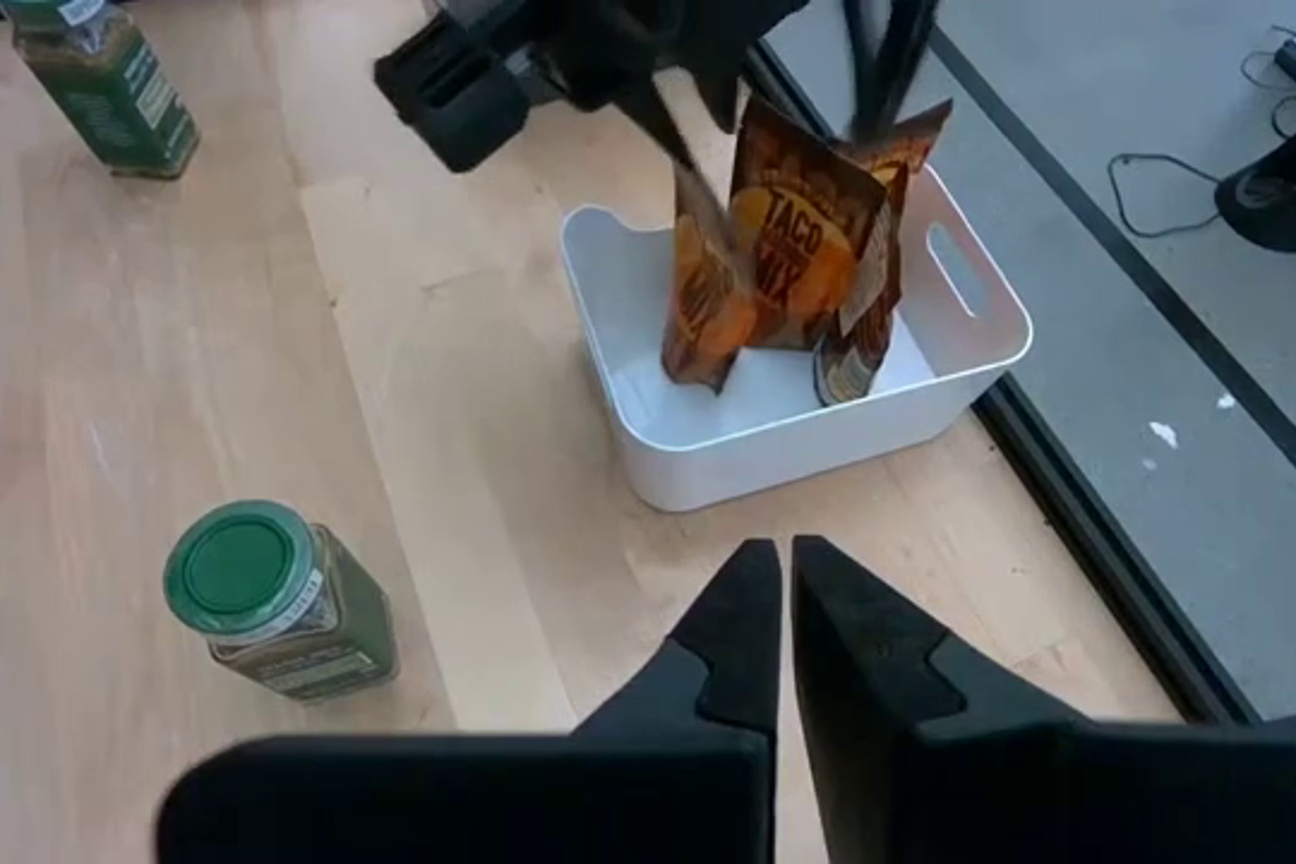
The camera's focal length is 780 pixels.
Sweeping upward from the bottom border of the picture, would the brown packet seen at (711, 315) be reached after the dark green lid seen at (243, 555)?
yes
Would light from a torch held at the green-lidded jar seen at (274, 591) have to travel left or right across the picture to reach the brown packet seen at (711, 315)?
right
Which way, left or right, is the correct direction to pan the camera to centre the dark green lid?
left
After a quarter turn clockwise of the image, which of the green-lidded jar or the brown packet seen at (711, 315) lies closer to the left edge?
the green-lidded jar
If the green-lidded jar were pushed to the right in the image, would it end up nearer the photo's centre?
yes
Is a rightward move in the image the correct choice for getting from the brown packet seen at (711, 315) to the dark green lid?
no
